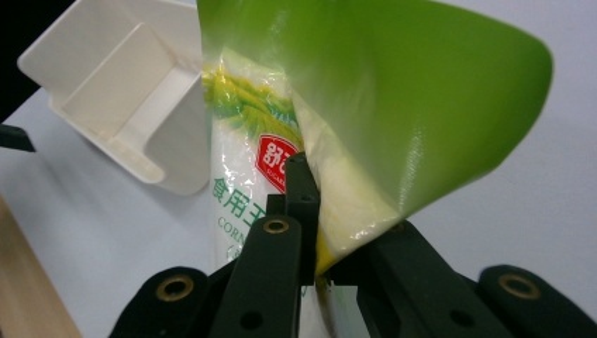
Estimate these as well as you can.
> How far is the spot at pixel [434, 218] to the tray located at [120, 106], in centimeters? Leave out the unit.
34.6
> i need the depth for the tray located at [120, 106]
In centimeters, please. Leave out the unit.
35.0
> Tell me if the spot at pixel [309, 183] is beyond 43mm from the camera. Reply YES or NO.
YES
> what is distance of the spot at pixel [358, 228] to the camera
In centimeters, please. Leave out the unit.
7.4
